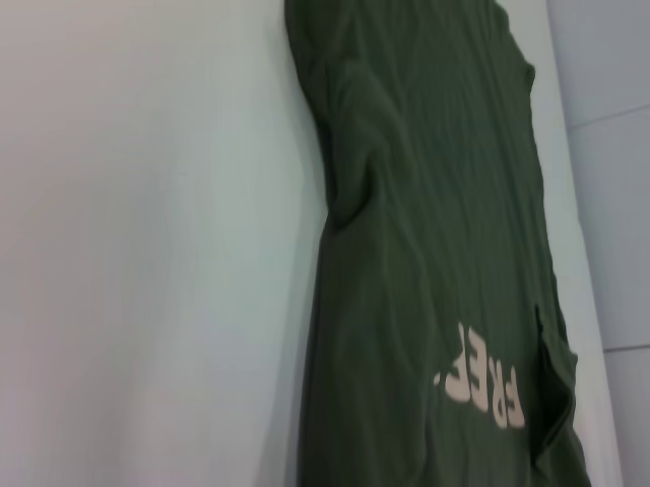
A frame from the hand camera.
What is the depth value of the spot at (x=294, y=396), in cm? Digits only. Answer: 24
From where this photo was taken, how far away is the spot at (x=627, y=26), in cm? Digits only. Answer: 104
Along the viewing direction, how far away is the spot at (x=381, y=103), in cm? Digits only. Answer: 32
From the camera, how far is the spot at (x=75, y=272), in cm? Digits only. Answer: 17
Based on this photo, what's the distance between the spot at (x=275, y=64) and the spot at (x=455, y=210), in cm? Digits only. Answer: 22
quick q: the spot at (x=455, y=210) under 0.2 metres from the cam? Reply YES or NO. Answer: NO
